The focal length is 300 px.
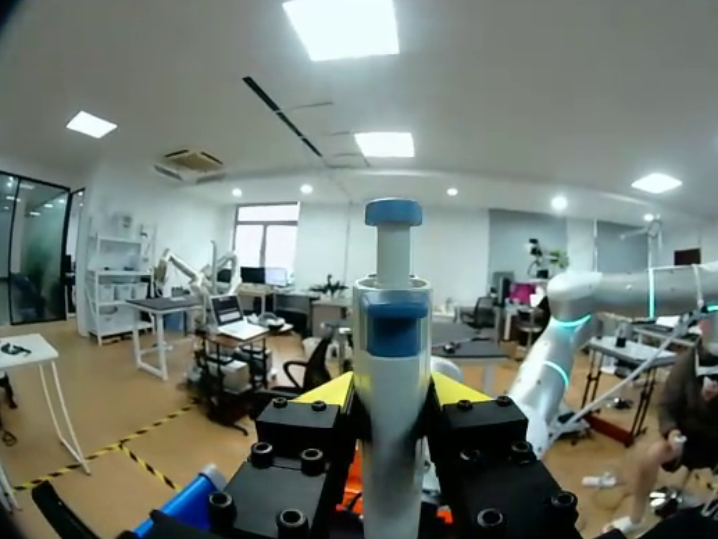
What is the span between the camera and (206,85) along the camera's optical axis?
1.79m

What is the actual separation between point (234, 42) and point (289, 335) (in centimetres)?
447.9

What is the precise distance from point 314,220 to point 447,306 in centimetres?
317.0

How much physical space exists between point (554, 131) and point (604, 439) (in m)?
2.78

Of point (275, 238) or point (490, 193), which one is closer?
point (490, 193)

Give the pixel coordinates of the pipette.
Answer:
(392, 375)

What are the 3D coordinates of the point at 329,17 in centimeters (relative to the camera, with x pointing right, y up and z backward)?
(-20.4, 135.9, -115.9)

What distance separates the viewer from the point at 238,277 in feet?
10.39

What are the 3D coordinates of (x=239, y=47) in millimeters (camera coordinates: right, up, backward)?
(-835, 1435, -1416)

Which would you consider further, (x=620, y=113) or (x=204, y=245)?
(x=204, y=245)

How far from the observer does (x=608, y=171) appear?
2505 millimetres

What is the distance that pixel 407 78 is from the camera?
179.7cm

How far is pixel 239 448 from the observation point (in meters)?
1.63

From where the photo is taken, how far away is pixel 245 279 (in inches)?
229.88

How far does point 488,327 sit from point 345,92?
4267 millimetres

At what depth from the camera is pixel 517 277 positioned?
16.263 ft

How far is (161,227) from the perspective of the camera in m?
4.24

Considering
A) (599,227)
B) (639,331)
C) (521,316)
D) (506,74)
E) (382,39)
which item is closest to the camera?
(382,39)
